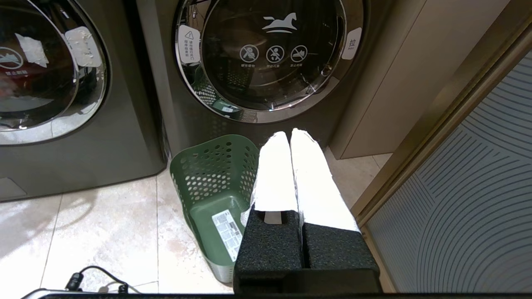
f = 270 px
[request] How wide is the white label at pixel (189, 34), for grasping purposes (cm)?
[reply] about 5.1 cm
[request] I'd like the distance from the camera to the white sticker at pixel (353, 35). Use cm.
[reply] about 75.0 cm
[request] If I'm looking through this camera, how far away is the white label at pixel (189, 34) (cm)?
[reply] about 64.6 cm
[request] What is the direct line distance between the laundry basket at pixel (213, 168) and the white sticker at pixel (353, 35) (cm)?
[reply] about 60.9 cm
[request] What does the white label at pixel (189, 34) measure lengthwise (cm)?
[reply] about 9.1 cm
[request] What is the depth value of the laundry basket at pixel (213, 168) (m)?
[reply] about 0.933 m
